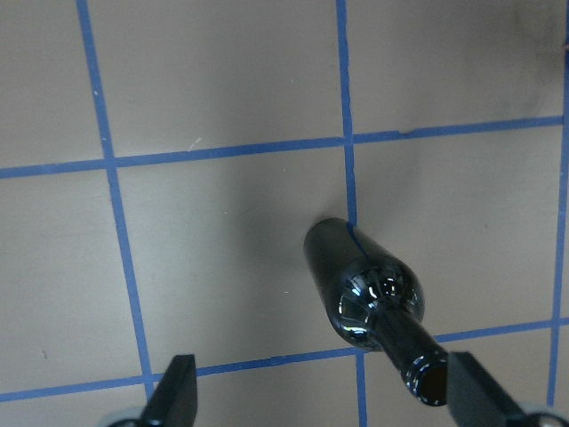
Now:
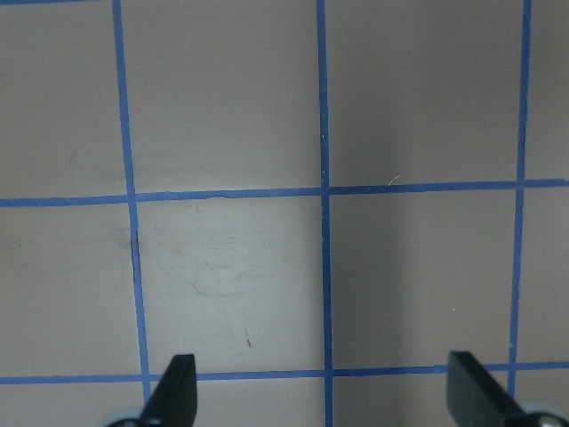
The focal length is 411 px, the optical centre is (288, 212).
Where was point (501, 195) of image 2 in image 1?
[328, 154]
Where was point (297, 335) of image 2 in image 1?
[103, 339]
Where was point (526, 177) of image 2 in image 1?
[355, 131]
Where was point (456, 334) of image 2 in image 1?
[292, 319]
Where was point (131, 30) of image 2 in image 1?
out of view
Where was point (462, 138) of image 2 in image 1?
[273, 87]
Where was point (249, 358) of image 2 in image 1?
[48, 370]
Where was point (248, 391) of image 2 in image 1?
[54, 409]
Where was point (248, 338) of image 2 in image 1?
[43, 348]
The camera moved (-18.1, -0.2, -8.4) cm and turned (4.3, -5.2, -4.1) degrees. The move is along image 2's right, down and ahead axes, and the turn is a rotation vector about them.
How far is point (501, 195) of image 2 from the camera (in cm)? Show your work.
Same point in image 1: (328, 154)
Lens distortion: small
Corrected for the turn = (328, 154) rotated by (-4.3, 5.2, 4.1) degrees = (369, 189)
Disparity in x = 369 - 501 = -132 px
Pixels from centre = 369 - 288 = 81 px
Depth = (focal length · move right - pixels from centre · move ahead) / disparity = (411 · (-18.1) - 81 · (-8.4)) / (-132) = (-7439.1 - (-680.4)) / (-132) = -6758.7 / (-132) = 51.2 cm
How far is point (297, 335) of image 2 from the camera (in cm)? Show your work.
Same point in image 1: (103, 339)
Lens distortion: small
Corrected for the turn = (103, 339) rotated by (-4.3, 5.2, 4.1) degrees = (133, 356)
Disparity in x = 133 - 297 = -164 px
Pixels from centre = 133 - 288 = -155 px
Depth = (focal length · move right - pixels from centre · move ahead) / disparity = (411 · (-18.1) - (-155) · (-8.4)) / (-164) = (-7439.1 - 1302) / (-164) = -8741.1 / (-164) = 53.3 cm
